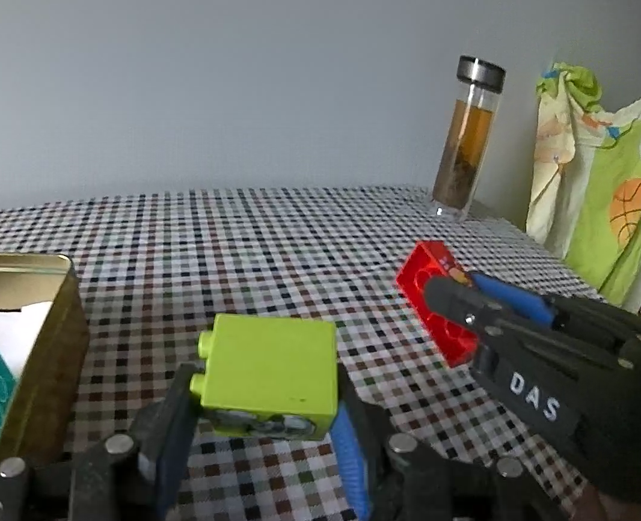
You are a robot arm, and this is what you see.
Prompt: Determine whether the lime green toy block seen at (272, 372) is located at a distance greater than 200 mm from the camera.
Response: no

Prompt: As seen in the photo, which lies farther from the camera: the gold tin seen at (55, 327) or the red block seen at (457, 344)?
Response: red block

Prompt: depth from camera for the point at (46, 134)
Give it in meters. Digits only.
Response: 0.294

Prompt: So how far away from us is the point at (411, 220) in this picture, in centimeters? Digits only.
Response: 44.3

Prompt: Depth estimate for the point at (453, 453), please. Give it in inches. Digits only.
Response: 6.8

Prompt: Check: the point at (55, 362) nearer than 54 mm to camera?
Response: no

